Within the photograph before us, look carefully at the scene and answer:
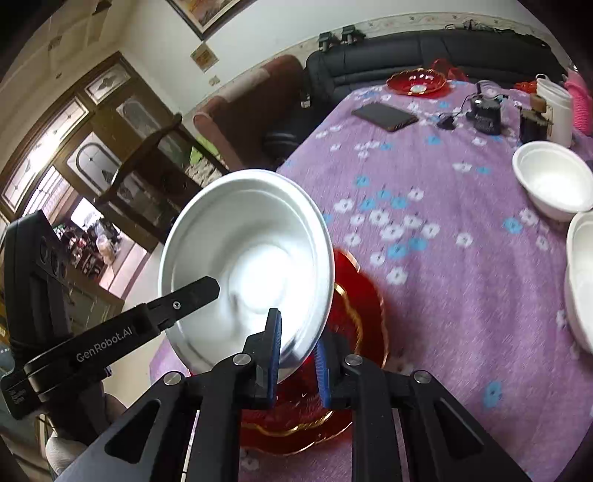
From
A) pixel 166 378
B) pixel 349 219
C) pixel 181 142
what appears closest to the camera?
pixel 166 378

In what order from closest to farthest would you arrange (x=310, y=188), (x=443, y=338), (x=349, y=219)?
1. (x=443, y=338)
2. (x=349, y=219)
3. (x=310, y=188)

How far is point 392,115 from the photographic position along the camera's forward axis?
1.196 ft

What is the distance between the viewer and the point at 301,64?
53.13 inches

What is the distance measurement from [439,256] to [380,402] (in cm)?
19.0

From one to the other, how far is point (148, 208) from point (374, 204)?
126.43 inches

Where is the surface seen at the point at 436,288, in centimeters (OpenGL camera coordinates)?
(13.4, -3.1, -18.1)

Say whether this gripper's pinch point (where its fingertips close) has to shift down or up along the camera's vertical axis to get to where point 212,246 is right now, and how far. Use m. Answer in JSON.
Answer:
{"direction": "up", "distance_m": 0.044}

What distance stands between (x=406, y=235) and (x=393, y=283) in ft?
0.195

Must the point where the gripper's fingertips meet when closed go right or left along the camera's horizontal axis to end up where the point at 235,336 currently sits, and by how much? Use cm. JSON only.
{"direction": "left", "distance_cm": 4.4}

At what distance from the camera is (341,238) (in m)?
0.269

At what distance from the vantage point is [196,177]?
2.006 metres

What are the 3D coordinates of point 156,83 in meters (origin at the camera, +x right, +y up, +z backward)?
(-1.859, 2.345, -2.000)

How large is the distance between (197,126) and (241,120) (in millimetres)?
263

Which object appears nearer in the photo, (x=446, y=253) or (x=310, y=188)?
(x=446, y=253)

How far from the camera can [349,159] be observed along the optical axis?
0.344m

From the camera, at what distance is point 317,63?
1.122 meters

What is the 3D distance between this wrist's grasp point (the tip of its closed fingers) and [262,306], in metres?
0.038

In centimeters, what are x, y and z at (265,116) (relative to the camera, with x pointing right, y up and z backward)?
(-17.6, 88.7, -125.5)

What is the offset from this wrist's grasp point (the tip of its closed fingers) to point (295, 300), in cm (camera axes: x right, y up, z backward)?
(0.1, 0.9, -1.2)

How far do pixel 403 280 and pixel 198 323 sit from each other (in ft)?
0.616

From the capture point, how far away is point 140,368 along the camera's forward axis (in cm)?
159.8

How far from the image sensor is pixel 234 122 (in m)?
1.124

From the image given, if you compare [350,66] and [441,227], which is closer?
[441,227]

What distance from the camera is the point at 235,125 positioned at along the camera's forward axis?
113.8 centimetres

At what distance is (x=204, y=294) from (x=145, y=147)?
2.354 feet

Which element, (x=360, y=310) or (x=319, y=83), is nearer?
(x=360, y=310)
